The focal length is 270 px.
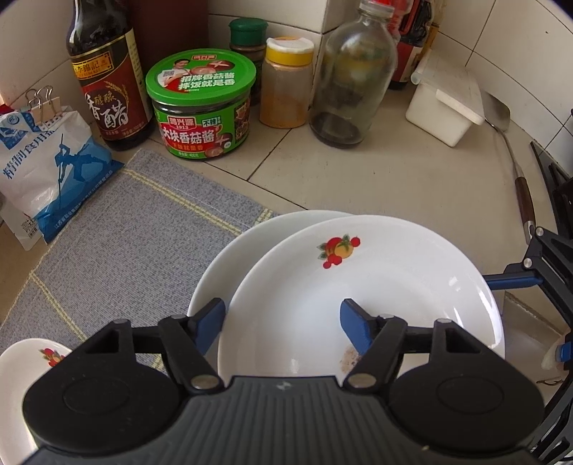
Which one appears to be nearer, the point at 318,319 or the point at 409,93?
the point at 318,319

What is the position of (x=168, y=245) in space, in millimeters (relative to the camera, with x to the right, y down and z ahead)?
(-91, 4, 198)

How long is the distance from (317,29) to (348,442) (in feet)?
1.016

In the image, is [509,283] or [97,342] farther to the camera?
[509,283]

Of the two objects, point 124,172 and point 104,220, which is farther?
point 124,172

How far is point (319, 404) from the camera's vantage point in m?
0.051

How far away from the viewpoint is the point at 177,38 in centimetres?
20.7

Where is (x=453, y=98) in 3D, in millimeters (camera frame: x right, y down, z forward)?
(208, -176, 245)

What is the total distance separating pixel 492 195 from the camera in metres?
0.280

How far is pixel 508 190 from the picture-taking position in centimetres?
29.4

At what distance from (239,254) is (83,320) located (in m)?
0.141

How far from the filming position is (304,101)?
0.254 metres

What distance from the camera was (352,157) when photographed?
26.9cm

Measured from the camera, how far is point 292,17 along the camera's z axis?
8.18 inches

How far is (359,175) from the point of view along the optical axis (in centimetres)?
25.7

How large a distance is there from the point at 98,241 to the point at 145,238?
0.157 ft

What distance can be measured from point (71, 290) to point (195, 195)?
14.0cm
